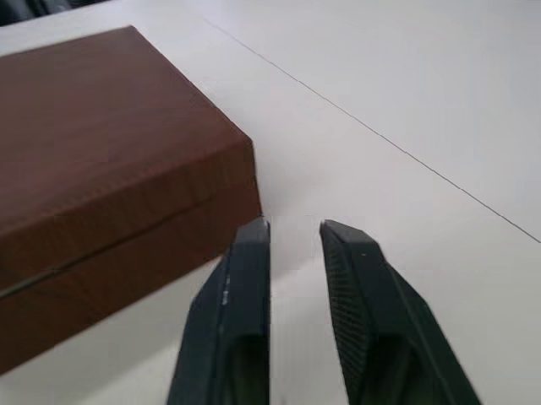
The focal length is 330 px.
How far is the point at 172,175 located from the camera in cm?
15.3

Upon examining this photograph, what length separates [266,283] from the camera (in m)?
0.07

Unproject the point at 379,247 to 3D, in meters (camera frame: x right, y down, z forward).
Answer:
(0.024, 0.010, 0.074)

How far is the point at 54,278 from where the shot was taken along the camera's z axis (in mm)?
152

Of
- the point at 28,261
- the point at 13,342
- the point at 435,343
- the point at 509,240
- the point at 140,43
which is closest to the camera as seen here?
the point at 435,343

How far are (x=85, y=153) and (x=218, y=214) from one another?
73mm

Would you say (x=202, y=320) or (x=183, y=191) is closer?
(x=202, y=320)

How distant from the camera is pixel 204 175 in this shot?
0.536 ft

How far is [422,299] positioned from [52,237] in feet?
0.47

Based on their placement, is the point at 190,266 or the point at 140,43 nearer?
the point at 190,266

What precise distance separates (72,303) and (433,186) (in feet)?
0.76

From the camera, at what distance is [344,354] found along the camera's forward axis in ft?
0.24

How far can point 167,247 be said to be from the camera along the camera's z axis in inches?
7.03

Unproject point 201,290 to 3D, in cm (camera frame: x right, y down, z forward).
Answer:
(-1.4, 1.8, 6.8)

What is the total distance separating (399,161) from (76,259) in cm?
21.8

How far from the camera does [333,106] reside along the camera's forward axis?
0.983 ft

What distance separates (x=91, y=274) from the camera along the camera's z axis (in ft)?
0.53

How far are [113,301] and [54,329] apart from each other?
0.03 meters

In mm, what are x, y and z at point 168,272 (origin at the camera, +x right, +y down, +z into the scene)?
(-59, 41, 190)

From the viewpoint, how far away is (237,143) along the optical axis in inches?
6.49

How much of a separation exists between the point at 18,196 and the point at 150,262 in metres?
0.07

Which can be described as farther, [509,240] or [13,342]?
[509,240]

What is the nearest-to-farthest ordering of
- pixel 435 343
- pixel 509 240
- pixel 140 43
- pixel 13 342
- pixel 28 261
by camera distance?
pixel 435 343 < pixel 28 261 < pixel 13 342 < pixel 509 240 < pixel 140 43
